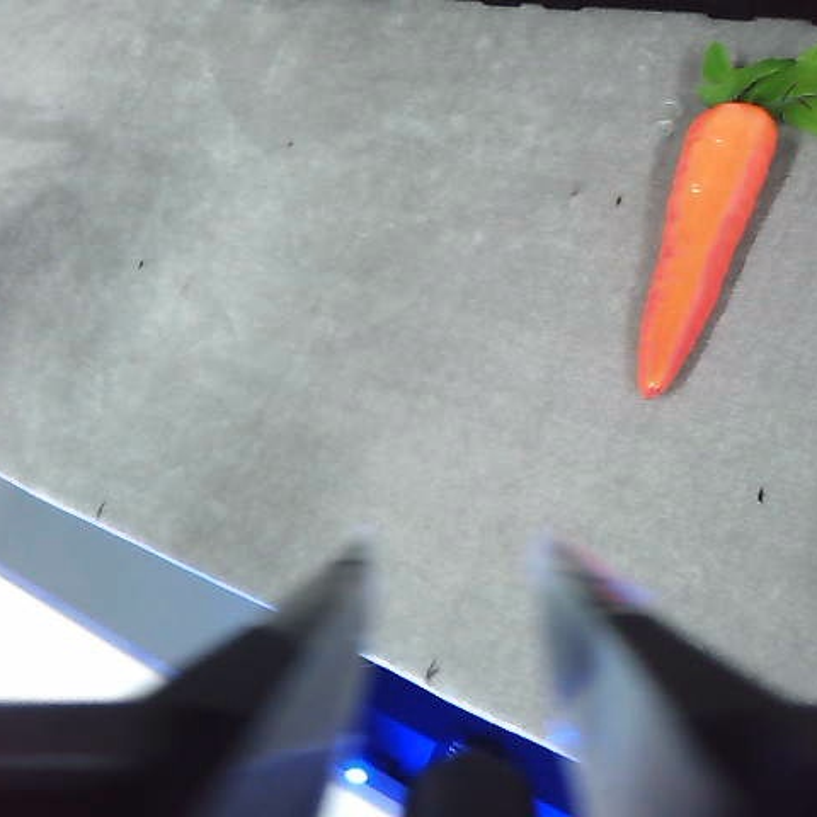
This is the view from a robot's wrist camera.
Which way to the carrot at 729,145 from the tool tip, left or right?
Right, judging by the image.
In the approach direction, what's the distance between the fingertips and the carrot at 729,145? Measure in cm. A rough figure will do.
That'd be 25cm.
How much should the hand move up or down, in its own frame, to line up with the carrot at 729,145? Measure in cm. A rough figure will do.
The gripper should go 6cm up.
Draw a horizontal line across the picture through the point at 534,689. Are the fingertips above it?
Yes.
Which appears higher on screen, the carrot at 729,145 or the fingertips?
The carrot at 729,145 is higher in the image.
